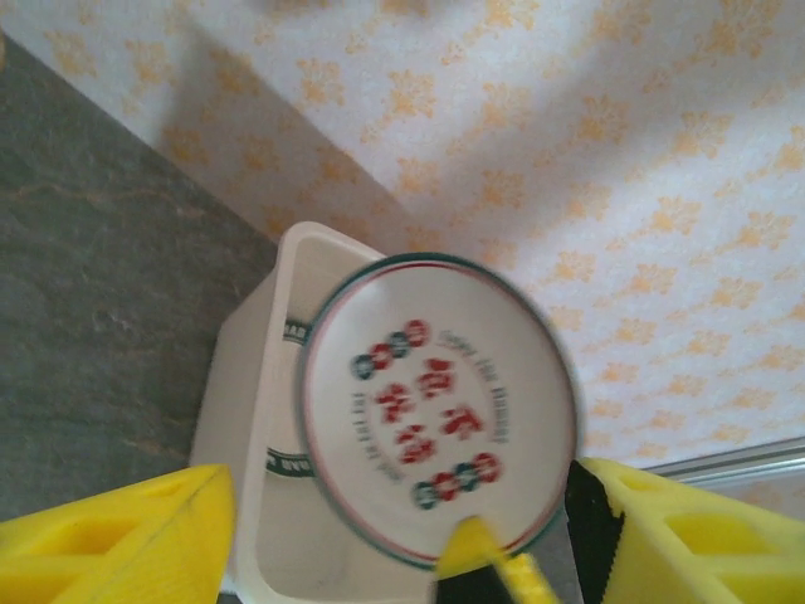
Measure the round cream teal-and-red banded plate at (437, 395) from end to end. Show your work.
Physical size ≈ 15.3 cm
Endpoints: (408, 255), (458, 521)
Apparent size = √((458 - 408)² + (521 - 255)²) = 271 px
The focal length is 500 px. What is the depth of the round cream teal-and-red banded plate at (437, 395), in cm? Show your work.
Distance = focal length × physical size / apparent size = 500 × 15.3 / 271 = 28.2 cm
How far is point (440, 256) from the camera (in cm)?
27.7
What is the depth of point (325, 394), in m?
0.320
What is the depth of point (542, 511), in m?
0.247
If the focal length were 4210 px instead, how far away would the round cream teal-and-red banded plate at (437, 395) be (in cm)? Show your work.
Distance = focal length × physical size / apparent size = 4210 × 15.3 / 271 = 237.7 cm
